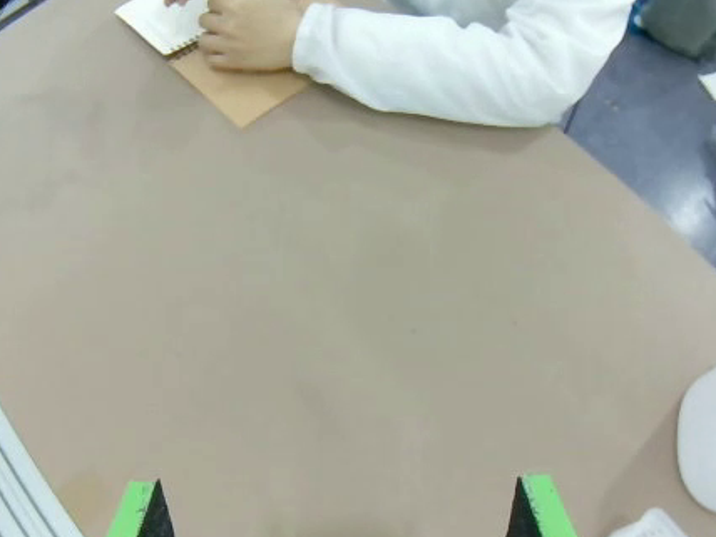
Point <572, 360> is at a depth of 501 mm.
The distance from the camera to point <32, 136> exceeds that to point <158, 291> by 80 mm.
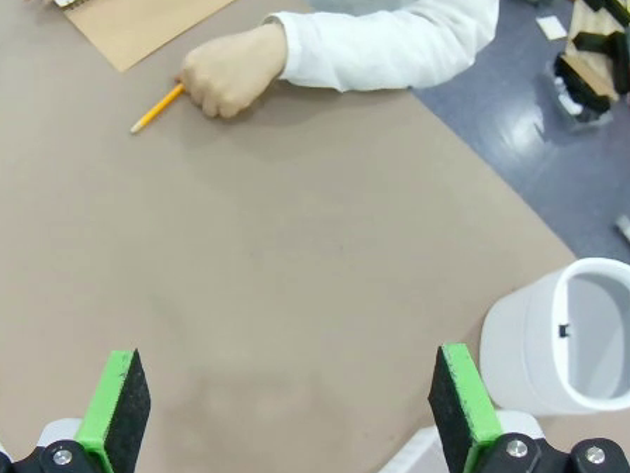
Point <525, 172> is at a depth of 1689 mm.
The distance from the camera to point <381, 164> exceeds that to point <331, 366> by 80 mm.
